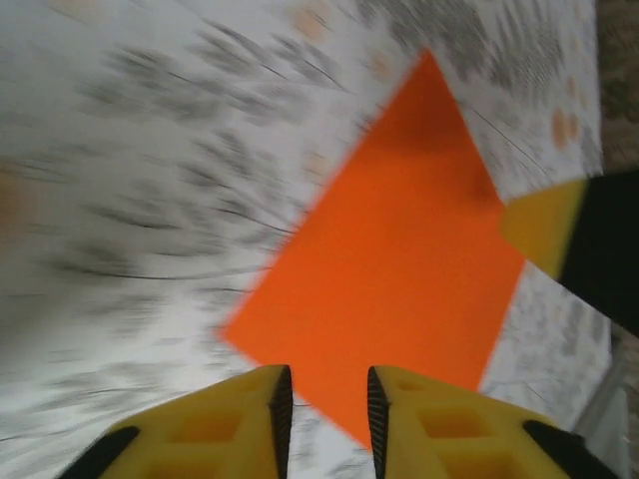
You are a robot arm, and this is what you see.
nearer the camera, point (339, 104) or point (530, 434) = Point (530, 434).
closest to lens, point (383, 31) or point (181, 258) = Point (181, 258).
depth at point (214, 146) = 14.0 centimetres.
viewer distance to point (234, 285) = 14.6 centimetres.
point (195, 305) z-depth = 13.7 centimetres.
